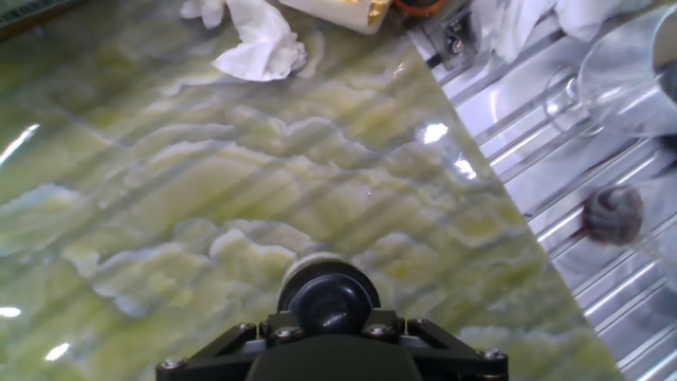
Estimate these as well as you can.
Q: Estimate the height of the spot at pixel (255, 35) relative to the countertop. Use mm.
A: approximately 17 mm
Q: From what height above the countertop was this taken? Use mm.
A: approximately 403 mm
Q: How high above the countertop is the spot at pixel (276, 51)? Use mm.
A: approximately 20 mm
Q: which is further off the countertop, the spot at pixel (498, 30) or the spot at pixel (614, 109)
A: the spot at pixel (614, 109)
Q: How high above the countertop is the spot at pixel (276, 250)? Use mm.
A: approximately 0 mm
